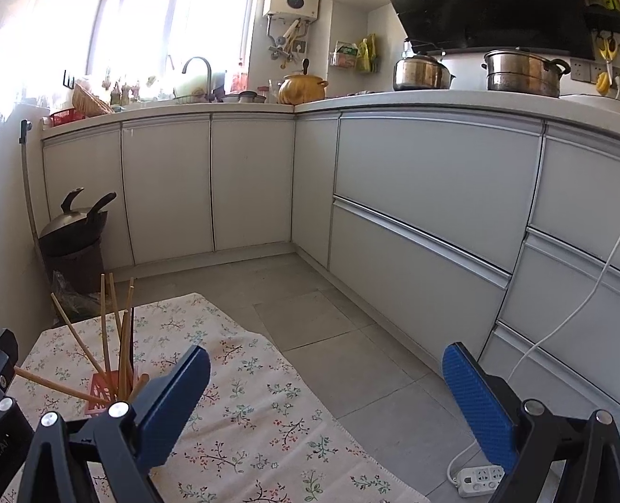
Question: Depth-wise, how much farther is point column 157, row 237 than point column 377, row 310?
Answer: By about 232 millimetres.

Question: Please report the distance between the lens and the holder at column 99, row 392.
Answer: I'd estimate 269 millimetres.

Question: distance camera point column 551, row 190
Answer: It's roughly 385 millimetres from the lens.

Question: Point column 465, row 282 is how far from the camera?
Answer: 605 millimetres or so.

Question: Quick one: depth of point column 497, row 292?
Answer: I'd estimate 524 millimetres.

